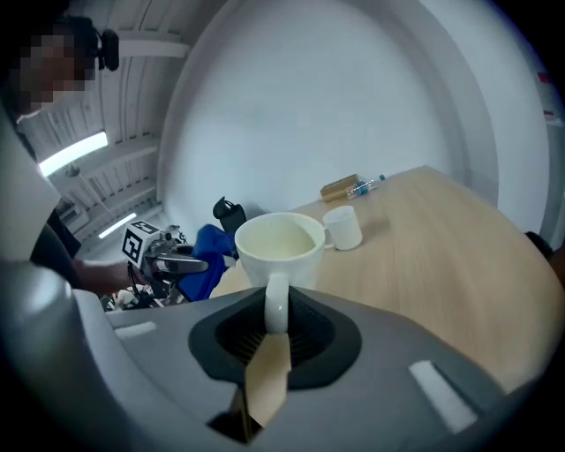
Query: Measure the straight-line distance from the surface at <303, 234> to the surface at <273, 247>. [millimeters]
Result: Around 35 millimeters, point to point.
Query: At which pixel can you see a cream mug, and how far away, in millimeters? (Use "absent" if it's out of view.)
Result: <277, 247>, 143 millimeters
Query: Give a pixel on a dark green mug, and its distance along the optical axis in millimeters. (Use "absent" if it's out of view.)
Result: absent
Query: Need to know if the surface at <305, 266> is further from the camera than the surface at <380, 204>. Answer yes or no.
Result: No.
